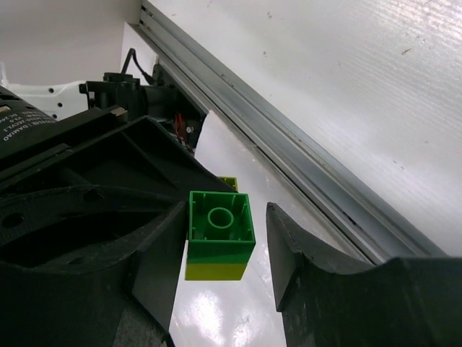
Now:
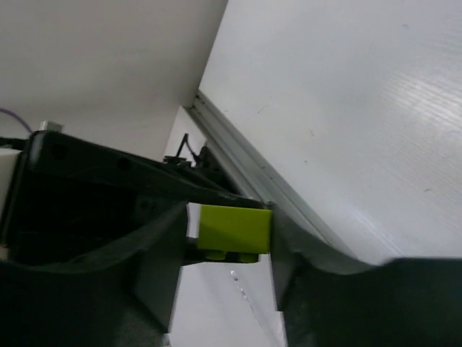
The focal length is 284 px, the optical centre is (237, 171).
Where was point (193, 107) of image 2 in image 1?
[140, 23]
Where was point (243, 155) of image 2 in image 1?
[198, 65]
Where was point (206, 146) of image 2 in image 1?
[158, 63]
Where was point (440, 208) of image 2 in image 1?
[421, 70]
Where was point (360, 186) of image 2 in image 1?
[327, 67]
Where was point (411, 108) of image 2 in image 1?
out of view
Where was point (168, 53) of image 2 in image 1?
out of view
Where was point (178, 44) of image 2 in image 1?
out of view
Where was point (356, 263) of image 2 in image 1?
on the gripper
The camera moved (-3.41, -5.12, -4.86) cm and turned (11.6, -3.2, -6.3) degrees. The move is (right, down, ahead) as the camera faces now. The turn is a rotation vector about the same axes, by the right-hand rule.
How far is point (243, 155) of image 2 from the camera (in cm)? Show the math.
Match in image 1: (198, 65)
Lens distortion: small
Corrected for the turn = (198, 65) rotated by (-11.6, 3.2, 6.3) degrees = (224, 124)
Parallax in y = 124 - 155 = -31 px
Pixels from centre = 124 - 171 = -47 px
Depth = (focal length × move down - pixels from centre × move ahead) / parallax = (284 × (-5.12) - (-47) × (-4.86)) / (-31) = (-1454.08 - 228.42) / (-31) = -1682.5 / (-31) = 54.3 cm
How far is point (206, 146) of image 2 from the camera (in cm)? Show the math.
Match in image 1: (158, 63)
Lens distortion: small
Corrected for the turn = (158, 63) rotated by (-11.6, 3.2, 6.3) degrees = (187, 119)
Parallax in y = 119 - 146 = -27 px
Pixels from centre = 119 - 171 = -52 px
Depth = (focal length × move down - pixels from centre × move ahead) / parallax = (284 × (-5.12) - (-52) × (-4.86)) / (-27) = (-1454.08 - 252.72) / (-27) = -1706.8 / (-27) = 63.2 cm
